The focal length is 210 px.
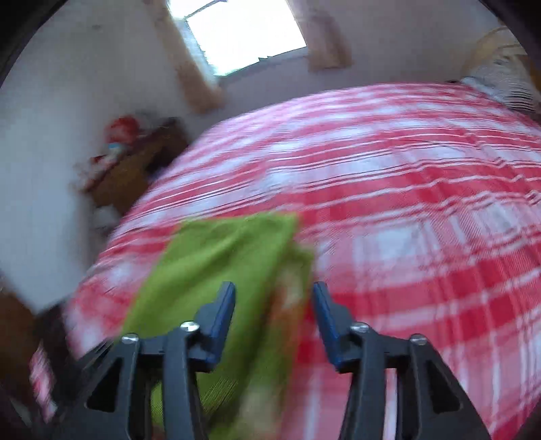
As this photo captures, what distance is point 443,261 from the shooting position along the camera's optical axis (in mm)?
147

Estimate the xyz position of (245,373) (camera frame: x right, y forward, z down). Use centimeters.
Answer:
(-2.1, 13.5, 11.0)

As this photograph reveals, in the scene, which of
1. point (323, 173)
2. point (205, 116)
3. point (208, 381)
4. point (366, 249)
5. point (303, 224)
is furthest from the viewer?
point (205, 116)

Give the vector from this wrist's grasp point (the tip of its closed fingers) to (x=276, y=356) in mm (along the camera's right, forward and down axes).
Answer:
(2, 15, 62)

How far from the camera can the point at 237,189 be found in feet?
1.289

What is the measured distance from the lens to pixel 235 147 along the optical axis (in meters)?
0.626

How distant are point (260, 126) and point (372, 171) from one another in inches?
22.88

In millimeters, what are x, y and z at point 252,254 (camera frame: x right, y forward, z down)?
(-20, 202, 21)

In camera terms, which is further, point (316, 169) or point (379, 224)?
point (316, 169)

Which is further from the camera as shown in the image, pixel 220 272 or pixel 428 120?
pixel 428 120

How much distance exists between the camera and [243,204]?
345 millimetres

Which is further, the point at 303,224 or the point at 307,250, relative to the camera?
the point at 303,224

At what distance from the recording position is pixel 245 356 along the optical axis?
0.140m

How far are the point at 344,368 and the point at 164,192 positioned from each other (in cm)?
64.6

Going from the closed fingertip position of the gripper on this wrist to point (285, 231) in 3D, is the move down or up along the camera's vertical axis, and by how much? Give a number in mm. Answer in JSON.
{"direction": "up", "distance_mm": 38}

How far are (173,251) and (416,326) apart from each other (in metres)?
0.293

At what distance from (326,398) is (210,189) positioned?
17.18 inches

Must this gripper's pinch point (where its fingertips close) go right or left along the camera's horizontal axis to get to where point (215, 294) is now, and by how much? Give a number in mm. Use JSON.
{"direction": "left", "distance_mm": 54}

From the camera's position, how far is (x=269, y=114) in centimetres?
85.9

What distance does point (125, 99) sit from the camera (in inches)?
66.12

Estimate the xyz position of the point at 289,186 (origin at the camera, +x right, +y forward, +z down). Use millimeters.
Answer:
(27, 328, -74)

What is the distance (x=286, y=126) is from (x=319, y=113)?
12.9 cm

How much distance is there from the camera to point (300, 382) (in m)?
0.133

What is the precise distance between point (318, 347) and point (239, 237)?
137 mm

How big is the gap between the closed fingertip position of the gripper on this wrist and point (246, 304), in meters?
0.043

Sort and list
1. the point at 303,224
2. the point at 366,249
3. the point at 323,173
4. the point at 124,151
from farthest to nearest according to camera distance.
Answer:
the point at 124,151, the point at 323,173, the point at 303,224, the point at 366,249

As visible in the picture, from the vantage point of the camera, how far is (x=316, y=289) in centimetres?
11.0
